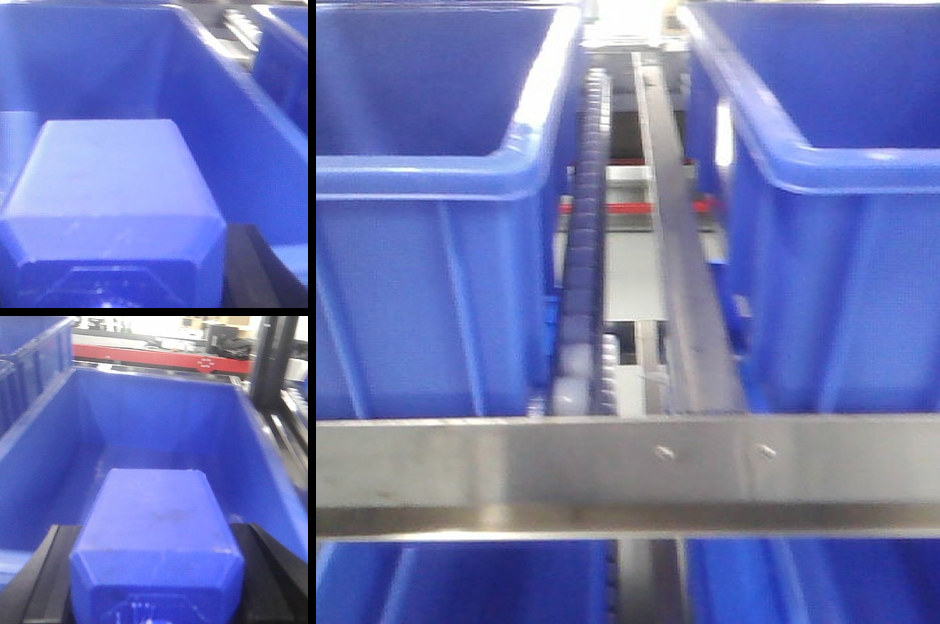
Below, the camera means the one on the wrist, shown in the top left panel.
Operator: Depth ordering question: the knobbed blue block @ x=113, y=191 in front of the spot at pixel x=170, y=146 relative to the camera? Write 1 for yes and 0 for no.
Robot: 1
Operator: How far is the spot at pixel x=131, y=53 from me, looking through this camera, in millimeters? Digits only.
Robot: 659
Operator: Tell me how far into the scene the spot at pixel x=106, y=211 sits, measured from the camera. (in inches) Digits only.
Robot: 3.3
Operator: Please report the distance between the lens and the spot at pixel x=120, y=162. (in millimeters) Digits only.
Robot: 103
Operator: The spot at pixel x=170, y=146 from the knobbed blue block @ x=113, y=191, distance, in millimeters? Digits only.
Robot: 25
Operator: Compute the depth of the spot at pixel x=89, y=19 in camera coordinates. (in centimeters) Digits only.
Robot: 62.0
